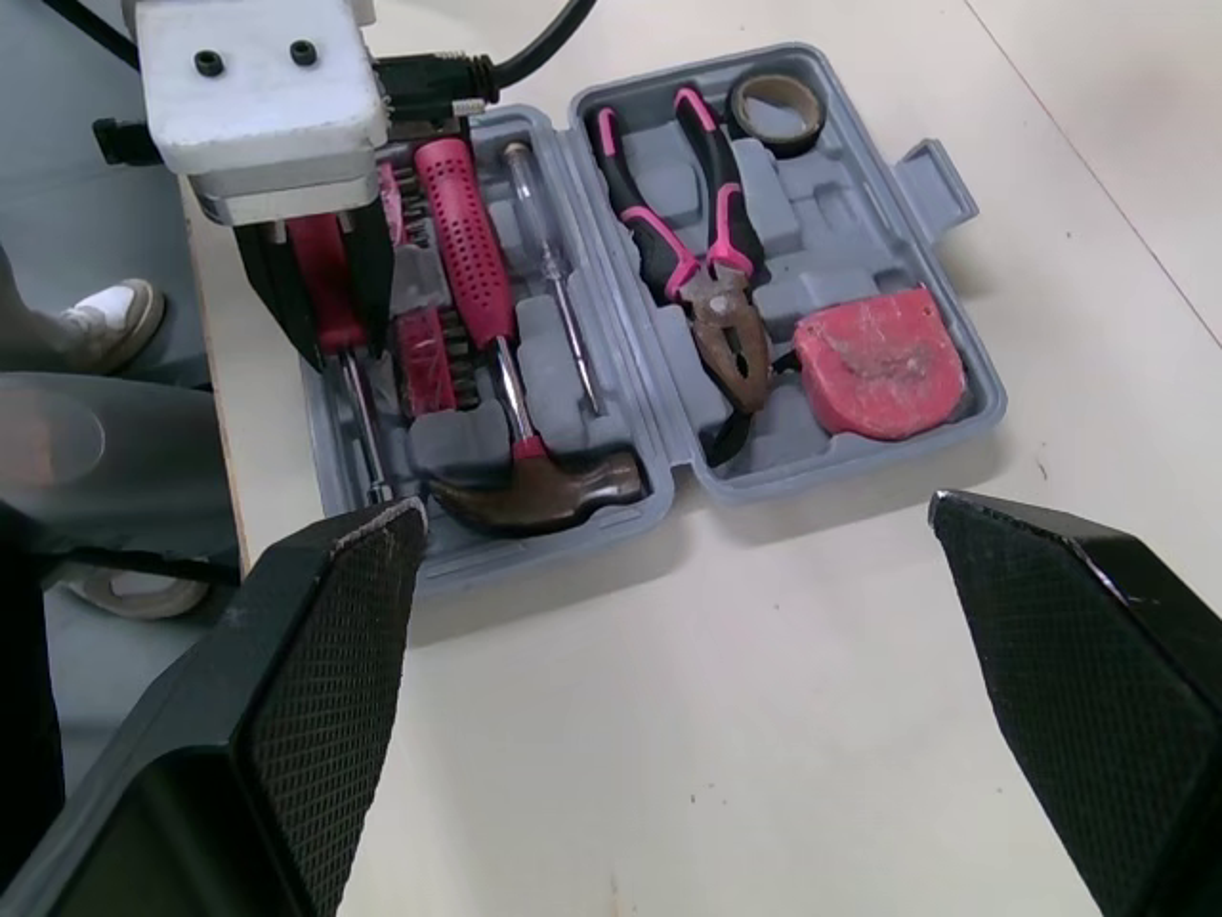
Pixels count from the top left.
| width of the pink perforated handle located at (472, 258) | 22 mm. |
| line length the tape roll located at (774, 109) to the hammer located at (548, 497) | 207 mm. |
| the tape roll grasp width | 44 mm. |
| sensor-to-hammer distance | 264 mm. |
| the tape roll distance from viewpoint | 335 mm. |
